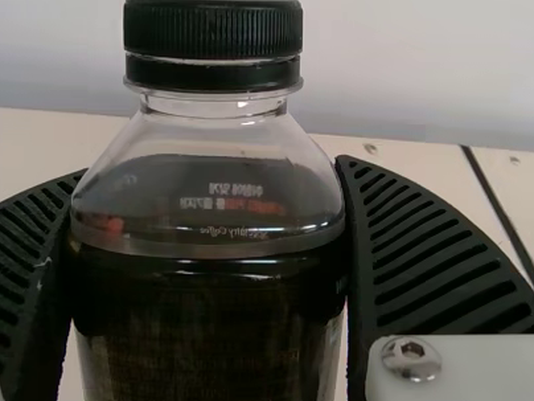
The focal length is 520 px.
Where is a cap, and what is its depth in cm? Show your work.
Pixel: (187, 41)
Edge pixels: (124, 43), (302, 43)
Size in the image = 302 - 124 = 178 px
True size ≈ 3.5 cm
Depth = focal length * true size / size in the image = 520 * 3.5 / 178 = 10.2 cm
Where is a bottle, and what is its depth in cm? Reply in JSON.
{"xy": [208, 269], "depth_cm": 8.7}
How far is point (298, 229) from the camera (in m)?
0.093
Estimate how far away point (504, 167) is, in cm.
66.0
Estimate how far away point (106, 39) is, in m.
0.530
